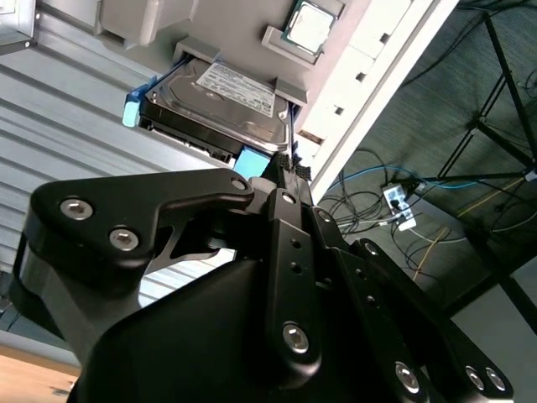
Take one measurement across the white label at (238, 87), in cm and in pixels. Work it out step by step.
Actual size ≈ 6.1 cm
Endpoints: (205, 72), (274, 104)
Size in the image = sqrt((274 - 205)^2 + (104 - 72)^2) = 76 px
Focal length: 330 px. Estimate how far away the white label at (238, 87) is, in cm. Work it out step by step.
Distance = focal length * actual size / size in the image = 330 * 6.1 / 76 = 26.5 cm
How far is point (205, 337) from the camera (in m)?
0.064
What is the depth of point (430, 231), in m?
1.430
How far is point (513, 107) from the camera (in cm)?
113.5
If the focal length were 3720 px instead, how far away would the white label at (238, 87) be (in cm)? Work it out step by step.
Distance = focal length * actual size / size in the image = 3720 * 6.1 / 76 = 298.6 cm
